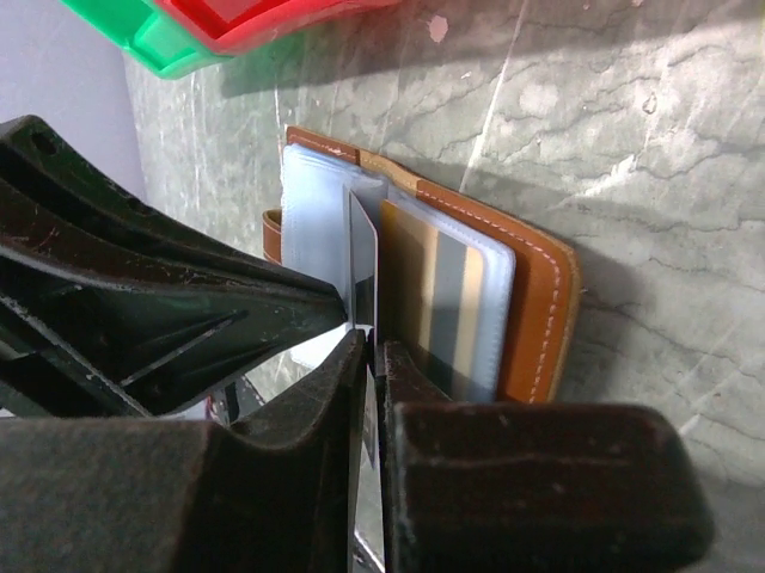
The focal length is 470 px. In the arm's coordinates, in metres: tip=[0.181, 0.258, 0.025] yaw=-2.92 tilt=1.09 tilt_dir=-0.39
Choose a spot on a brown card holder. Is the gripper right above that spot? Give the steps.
Brown card holder: at (548, 277)
Spot straight below the gripper: (393, 333)
Offset right in the picture ≈ 0.055 m
Offset up in the picture ≈ 0.036 m
Picture right, in the arm's axes = (cos(yaw), sin(yaw)) = (cos(-2.92), sin(-2.92)) = (-0.976, -0.220)
Picture up, in the arm's axes = (-sin(yaw), cos(yaw)) = (0.220, -0.976)
Move = offset right × picture right + offset up × picture up = 0.055 × (-0.976, -0.220) + 0.036 × (0.220, -0.976) = (-0.046, -0.047) m
Goal = tip + move = (0.181, 0.258) + (-0.046, -0.047) = (0.135, 0.211) m
Distance to move = √((-0.046)² + (-0.047)²) = 0.066 m
Lined up (within 0.02 m)? 0.066 ≥ 0.02, so no
